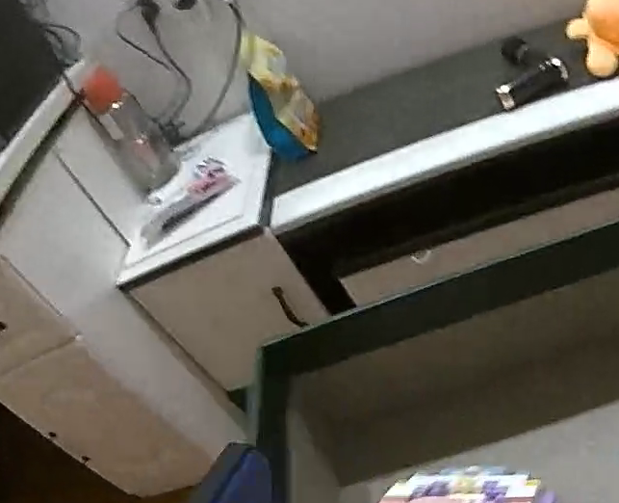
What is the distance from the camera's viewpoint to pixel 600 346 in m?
0.17

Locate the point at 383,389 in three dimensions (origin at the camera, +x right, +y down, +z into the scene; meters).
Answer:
(0.023, 0.044, 0.186)

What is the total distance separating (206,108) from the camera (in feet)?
3.91

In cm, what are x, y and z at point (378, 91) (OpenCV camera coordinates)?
(12.3, -30.6, 110.1)

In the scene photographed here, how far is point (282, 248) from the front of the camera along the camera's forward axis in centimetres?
94.7

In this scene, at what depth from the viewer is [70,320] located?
87.0cm

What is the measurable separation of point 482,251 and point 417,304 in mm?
774

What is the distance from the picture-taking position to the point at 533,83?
0.83m

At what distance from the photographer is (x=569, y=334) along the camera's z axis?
169 millimetres

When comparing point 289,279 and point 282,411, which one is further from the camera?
point 289,279

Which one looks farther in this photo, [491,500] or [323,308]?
[323,308]

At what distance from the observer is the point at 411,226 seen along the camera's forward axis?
0.92 m

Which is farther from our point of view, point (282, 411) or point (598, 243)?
point (282, 411)

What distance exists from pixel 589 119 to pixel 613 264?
0.71m

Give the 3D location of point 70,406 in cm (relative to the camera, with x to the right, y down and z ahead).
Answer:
(-44.1, 26.0, 97.8)

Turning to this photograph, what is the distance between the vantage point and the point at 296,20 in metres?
1.08

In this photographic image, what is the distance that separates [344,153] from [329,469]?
82.9 centimetres

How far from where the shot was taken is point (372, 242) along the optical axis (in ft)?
3.11

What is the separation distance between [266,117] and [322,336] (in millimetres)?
867

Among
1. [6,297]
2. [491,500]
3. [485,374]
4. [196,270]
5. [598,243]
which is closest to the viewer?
[491,500]

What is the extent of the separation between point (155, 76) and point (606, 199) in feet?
2.90

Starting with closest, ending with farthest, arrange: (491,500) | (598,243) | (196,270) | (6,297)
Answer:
(491,500) < (598,243) < (6,297) < (196,270)

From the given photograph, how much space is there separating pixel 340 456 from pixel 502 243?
0.76m
